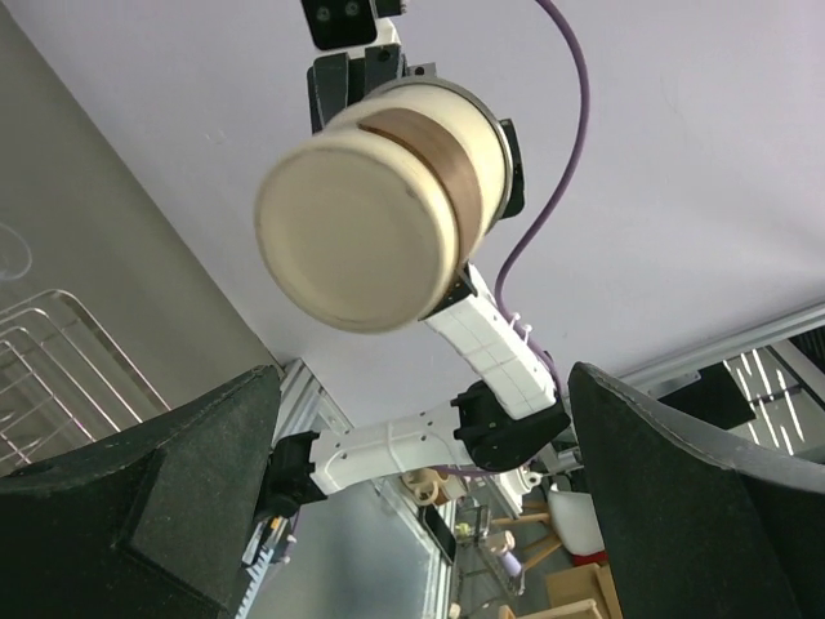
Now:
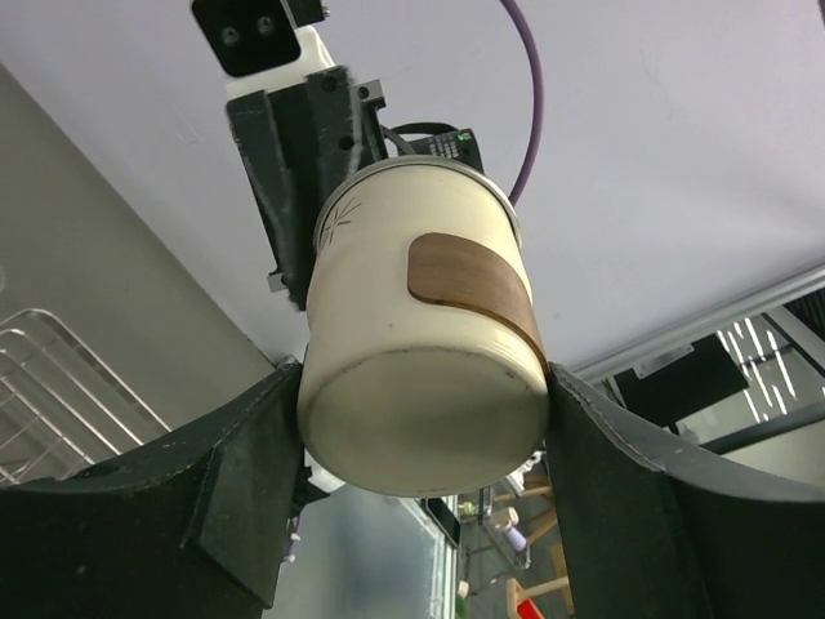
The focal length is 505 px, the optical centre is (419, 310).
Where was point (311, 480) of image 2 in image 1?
[312, 476]
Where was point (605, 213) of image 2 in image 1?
[618, 235]
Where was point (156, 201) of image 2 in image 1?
[179, 198]
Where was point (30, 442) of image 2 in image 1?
[40, 421]
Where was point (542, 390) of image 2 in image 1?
moved
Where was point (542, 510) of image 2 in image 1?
[538, 537]
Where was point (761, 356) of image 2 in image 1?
[769, 395]
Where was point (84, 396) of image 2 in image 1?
[97, 380]
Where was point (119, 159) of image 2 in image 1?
[147, 155]
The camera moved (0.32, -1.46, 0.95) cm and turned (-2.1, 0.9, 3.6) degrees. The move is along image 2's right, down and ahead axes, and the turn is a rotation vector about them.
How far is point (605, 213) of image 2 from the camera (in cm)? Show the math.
Same point in image 1: (618, 235)
Lens distortion: small
With the camera's turn undone = (618, 235) rotated by (2.1, -0.9, -3.6) degrees = (604, 204)
Shift in y = 204 - 213 = -9 px, too small to triangulate
Estimated depth ~ 76.8 cm
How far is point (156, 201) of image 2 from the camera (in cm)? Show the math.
Same point in image 1: (179, 198)
Lens distortion: small
With the camera's turn undone = (179, 198) rotated by (2.1, -0.9, -3.6) degrees = (160, 193)
Shift in y = 193 - 201 = -8 px, too small to triangulate
Estimated depth ~ 80.7 cm
